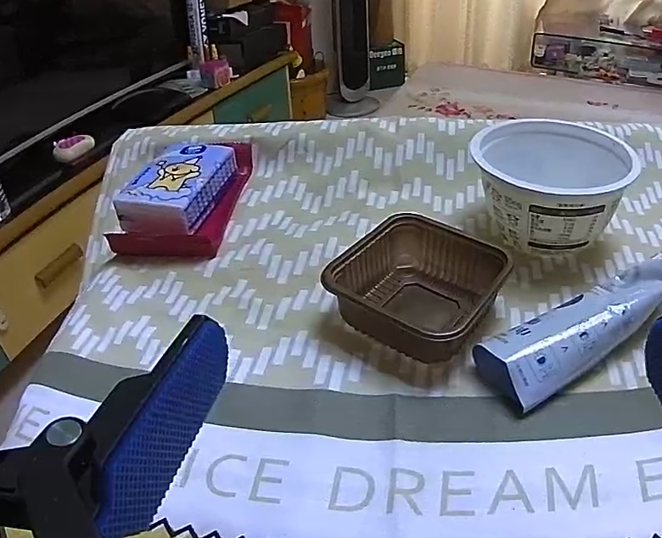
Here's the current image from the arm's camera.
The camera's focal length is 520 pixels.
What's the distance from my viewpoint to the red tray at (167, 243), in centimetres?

about 29.1 centimetres

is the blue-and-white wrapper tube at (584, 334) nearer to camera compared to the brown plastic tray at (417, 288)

yep

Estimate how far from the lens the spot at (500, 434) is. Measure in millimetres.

about 186 millimetres

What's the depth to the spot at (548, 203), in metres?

about 0.233 metres

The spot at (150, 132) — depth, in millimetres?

about 383 millimetres

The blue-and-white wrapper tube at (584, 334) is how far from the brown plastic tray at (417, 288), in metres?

about 0.082 metres

